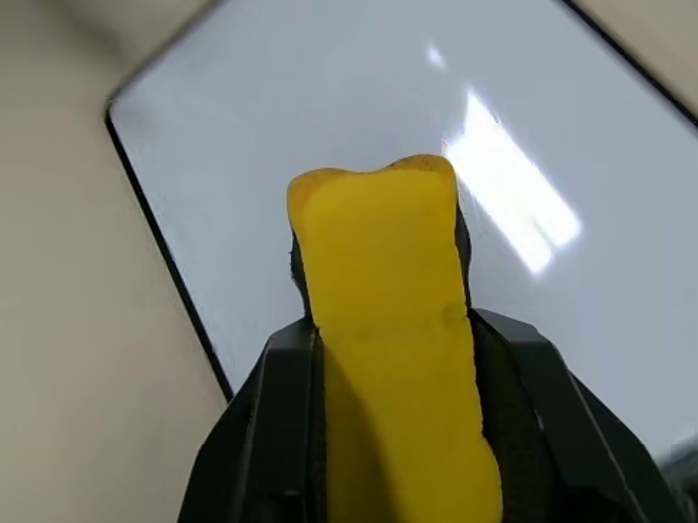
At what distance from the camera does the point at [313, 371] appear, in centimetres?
about 7.9 cm
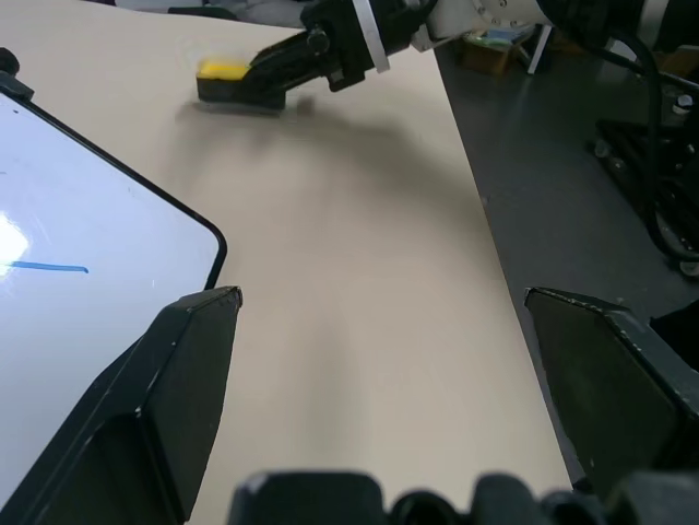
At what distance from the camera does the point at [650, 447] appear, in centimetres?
about 6.2 cm
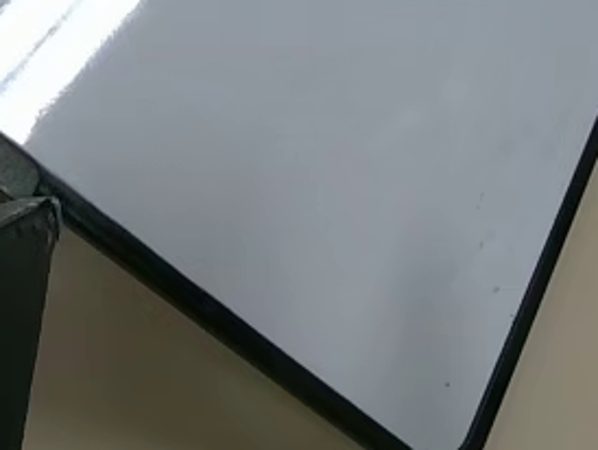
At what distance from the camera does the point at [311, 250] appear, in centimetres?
about 16.9 cm
